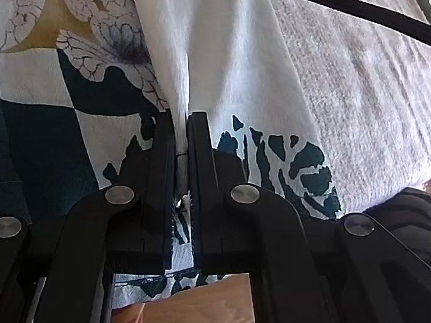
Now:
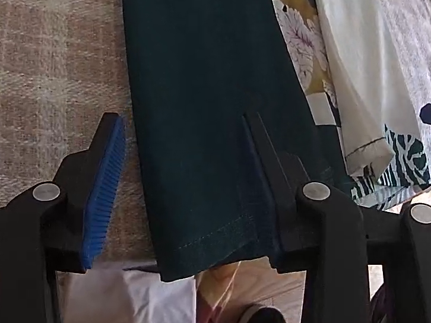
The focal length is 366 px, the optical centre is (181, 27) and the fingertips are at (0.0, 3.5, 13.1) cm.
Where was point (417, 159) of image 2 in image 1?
[310, 177]
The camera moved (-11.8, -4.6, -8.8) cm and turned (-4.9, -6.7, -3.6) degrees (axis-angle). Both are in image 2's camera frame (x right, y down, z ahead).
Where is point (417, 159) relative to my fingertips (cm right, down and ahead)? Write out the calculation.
Same point in image 1: (310, 177)
Lens distortion: too large to triangulate
Depth ≈ 23.2 cm
Right of the camera ≈ 18.7 cm
Down from the camera ≈ 10.4 cm
From the fingertips = (right, down, depth) − fingertips = (18.7, 10.4, 23.2) − (0.0, 3.5, 13.1) = (18.7, 6.9, 10.1) cm
Between the fingers? no
